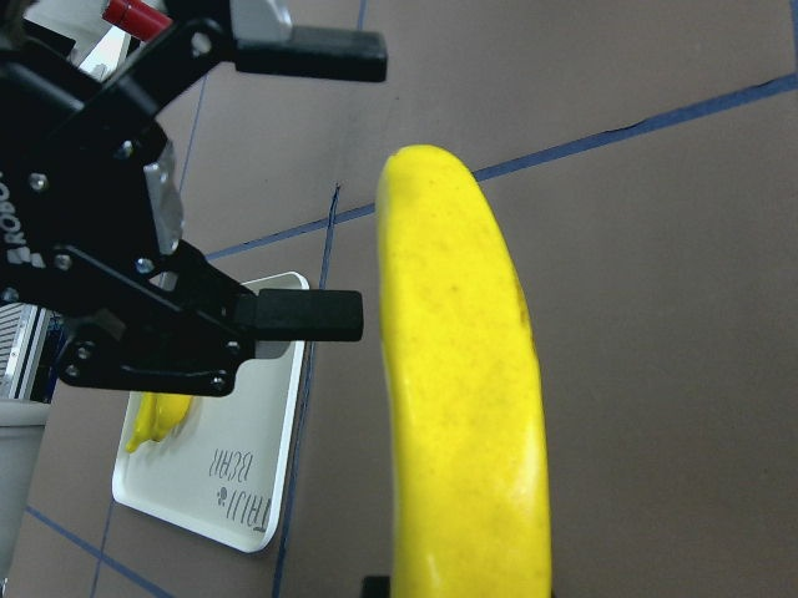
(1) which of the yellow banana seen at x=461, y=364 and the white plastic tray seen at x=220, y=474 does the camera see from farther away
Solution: The white plastic tray
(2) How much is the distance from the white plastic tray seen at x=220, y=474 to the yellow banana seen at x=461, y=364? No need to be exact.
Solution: Roughly 55 cm
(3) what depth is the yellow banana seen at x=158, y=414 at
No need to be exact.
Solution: Roughly 68 cm
